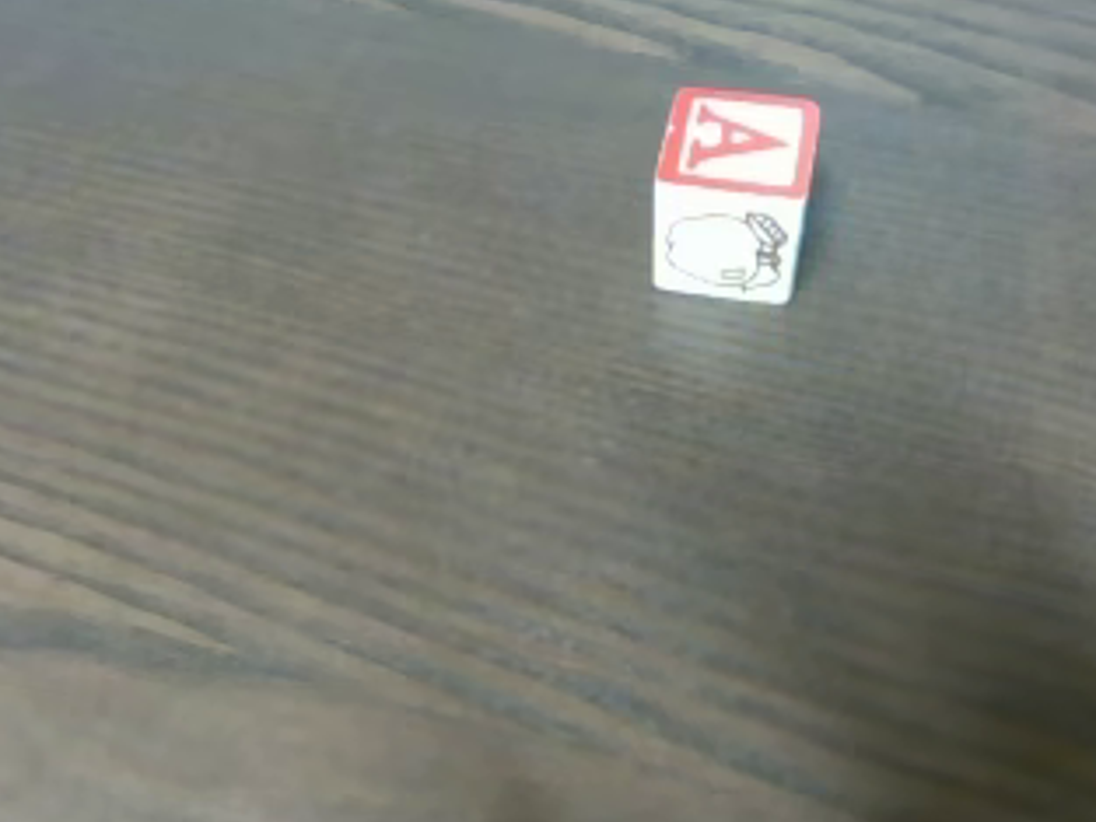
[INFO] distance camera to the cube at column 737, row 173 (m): 0.224
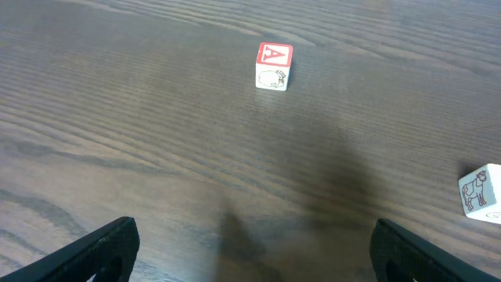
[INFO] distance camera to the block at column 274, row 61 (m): 0.224
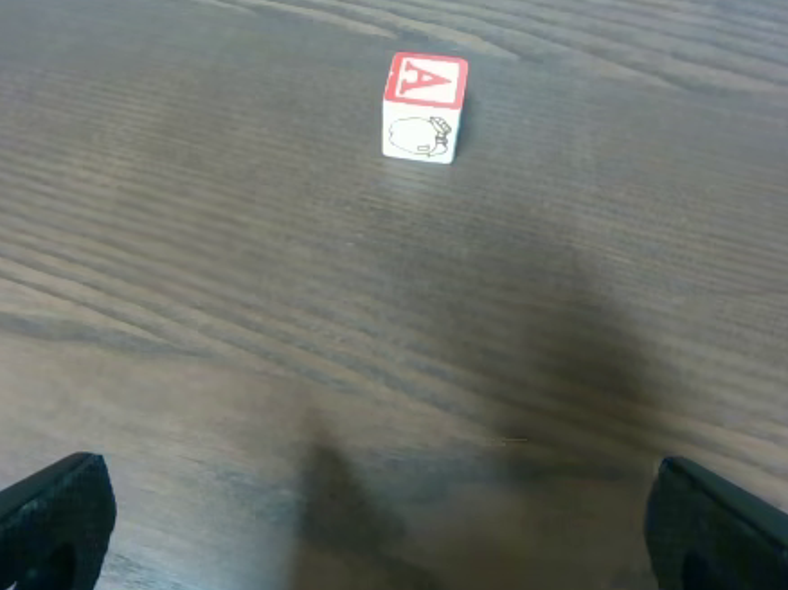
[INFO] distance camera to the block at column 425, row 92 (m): 0.225
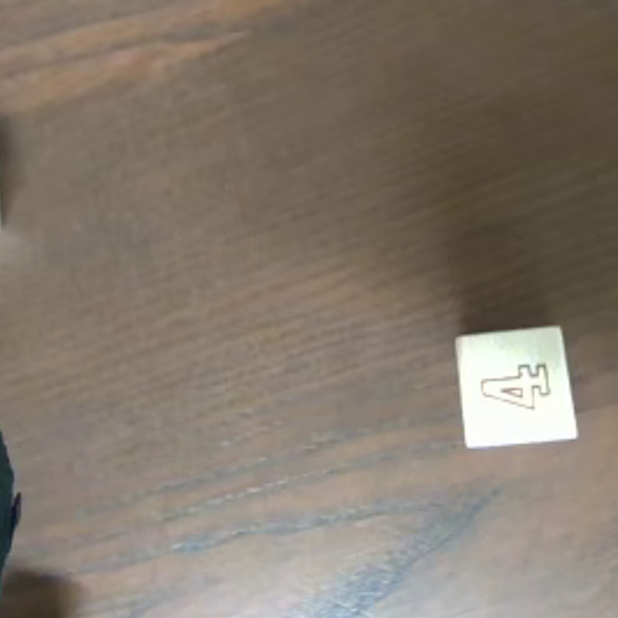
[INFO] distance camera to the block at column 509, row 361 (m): 0.207
